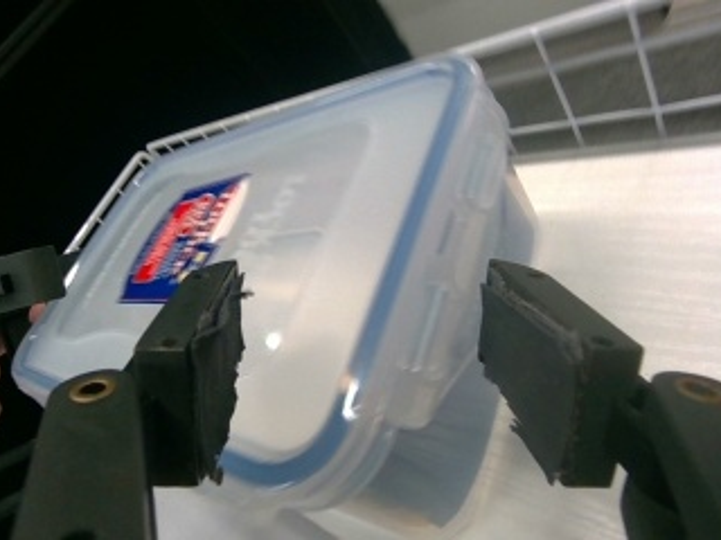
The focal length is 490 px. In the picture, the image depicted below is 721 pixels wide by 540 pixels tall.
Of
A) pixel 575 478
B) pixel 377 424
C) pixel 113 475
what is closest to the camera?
pixel 113 475

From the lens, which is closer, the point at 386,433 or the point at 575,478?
the point at 575,478

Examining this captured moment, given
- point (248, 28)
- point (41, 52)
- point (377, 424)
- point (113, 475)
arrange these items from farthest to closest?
point (248, 28)
point (41, 52)
point (377, 424)
point (113, 475)

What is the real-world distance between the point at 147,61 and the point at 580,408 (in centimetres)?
124.0

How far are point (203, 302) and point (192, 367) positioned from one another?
0.015m

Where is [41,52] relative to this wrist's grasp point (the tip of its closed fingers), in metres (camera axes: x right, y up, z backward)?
(-0.646, 0.450, -0.823)

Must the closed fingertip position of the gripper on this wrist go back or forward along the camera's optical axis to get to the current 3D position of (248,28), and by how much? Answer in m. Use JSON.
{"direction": "forward", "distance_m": 1.041}

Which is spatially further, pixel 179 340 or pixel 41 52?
pixel 41 52

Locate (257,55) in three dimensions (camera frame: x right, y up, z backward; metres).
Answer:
(-0.260, 0.544, -1.215)

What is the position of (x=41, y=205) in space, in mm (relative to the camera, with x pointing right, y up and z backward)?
(-672, 136, -974)

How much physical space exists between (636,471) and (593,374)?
13mm

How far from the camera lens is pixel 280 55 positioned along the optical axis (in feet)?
3.932

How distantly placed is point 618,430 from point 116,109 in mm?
1203

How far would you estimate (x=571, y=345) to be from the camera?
7.2 cm

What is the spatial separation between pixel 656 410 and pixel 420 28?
5.636 ft

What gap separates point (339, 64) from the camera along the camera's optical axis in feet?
3.868

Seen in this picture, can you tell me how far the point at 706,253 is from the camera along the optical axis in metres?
0.146

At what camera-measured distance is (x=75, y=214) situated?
3.355ft

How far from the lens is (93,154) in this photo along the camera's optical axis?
1031 millimetres

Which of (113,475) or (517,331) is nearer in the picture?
(113,475)

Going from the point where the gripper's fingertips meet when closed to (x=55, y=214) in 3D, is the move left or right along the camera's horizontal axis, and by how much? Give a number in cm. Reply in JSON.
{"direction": "left", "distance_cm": 65.5}

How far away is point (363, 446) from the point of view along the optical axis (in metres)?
0.093

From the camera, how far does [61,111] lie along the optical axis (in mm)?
975

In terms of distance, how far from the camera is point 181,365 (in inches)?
2.70

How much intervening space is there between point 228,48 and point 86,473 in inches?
52.07

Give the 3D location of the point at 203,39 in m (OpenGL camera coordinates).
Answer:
(-0.383, 0.564, -1.161)

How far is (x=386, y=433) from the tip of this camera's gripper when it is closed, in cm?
3.0
